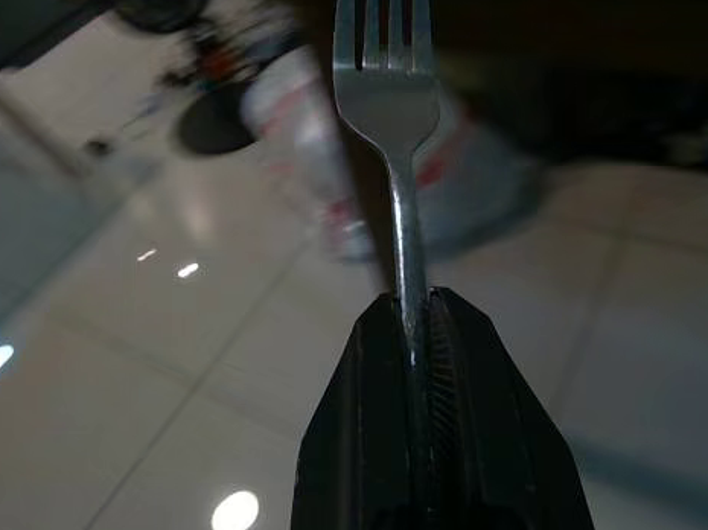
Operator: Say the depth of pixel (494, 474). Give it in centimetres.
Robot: 6.9 centimetres
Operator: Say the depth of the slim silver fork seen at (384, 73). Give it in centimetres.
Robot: 13.3 centimetres
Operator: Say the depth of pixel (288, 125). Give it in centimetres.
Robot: 115.3 centimetres
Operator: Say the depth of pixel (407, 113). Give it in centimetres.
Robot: 12.9 centimetres
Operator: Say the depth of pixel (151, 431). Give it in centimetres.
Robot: 106.7 centimetres
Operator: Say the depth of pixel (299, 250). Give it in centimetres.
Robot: 126.4 centimetres
